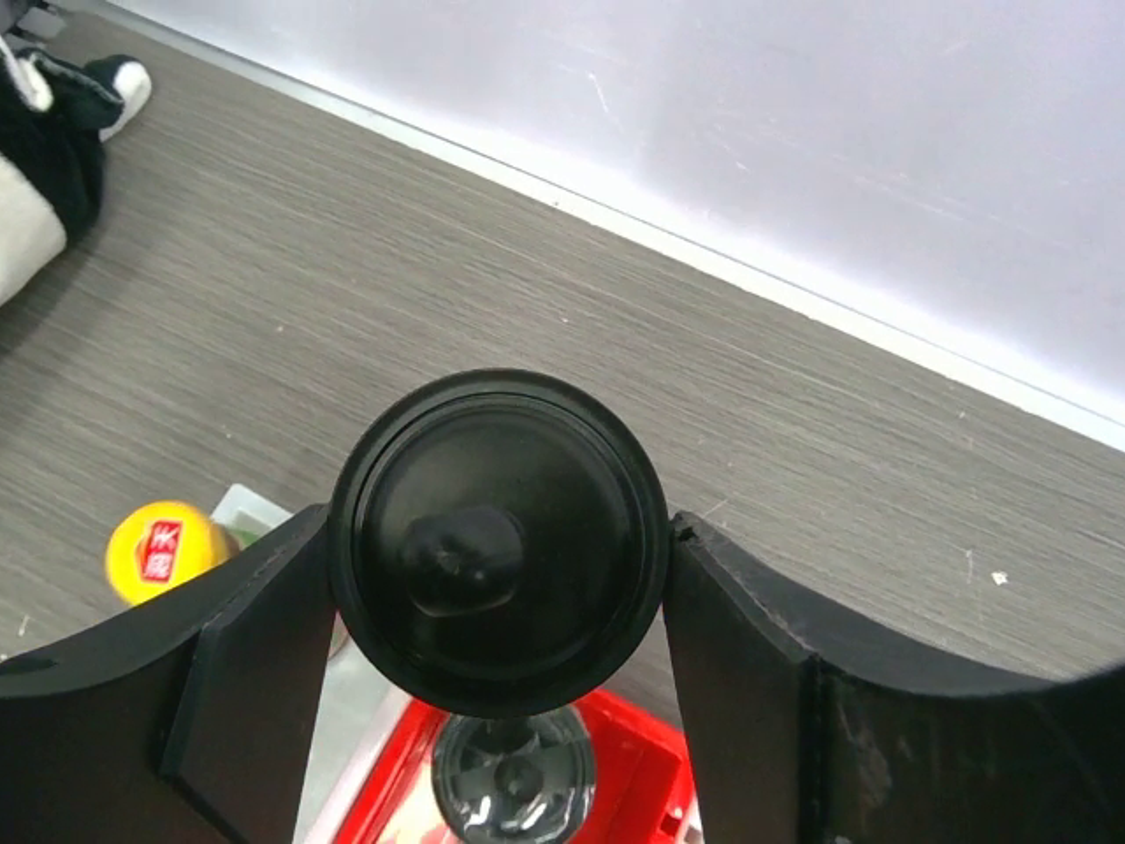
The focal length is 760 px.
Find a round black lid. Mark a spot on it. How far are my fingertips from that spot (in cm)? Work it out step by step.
Where the fingertips would meet: at (495, 523), depth ~ 14.9 cm
Round black lid: at (496, 509), depth ~ 12.4 cm
Forward = object depth - fingertip depth = 12.4 - 14.9 = -2.5 cm
Right of the fingertips ~ 0.1 cm
Down from the fingertips ~ -0.5 cm
Total distance = sqrt(forward**2 + right**2 + down**2) = sqrt((-2.5)**2 + 0.1**2 + (-0.5)**2) = 2.6 cm
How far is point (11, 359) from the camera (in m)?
0.453
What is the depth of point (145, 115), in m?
0.516
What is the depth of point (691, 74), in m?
0.390
